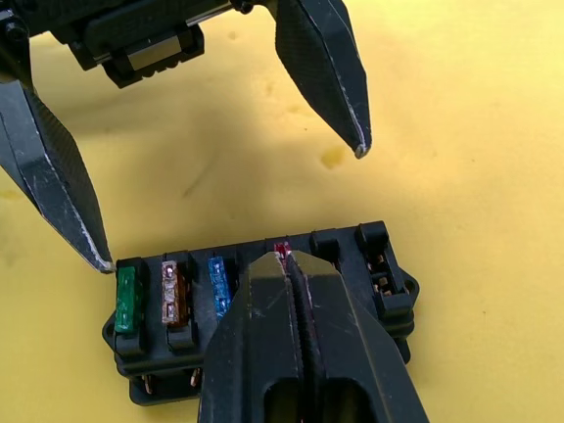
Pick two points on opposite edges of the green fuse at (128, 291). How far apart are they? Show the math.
Physical span ≈ 2.1 cm
Edges: (127, 332), (130, 266)
Apparent span = √((130 - 127)² + (332 - 266)²) = 66 px
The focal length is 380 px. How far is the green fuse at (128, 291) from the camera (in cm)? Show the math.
Distance = focal length × physical span / apparent span = 380 × 2.1 / 66 = 12.1 cm
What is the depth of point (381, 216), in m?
0.16
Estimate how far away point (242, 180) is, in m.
0.17
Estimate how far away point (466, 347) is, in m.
0.13
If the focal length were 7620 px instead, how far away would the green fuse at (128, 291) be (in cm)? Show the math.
Distance = focal length × physical span / apparent span = 7620 × 2.1 / 66 = 242.5 cm
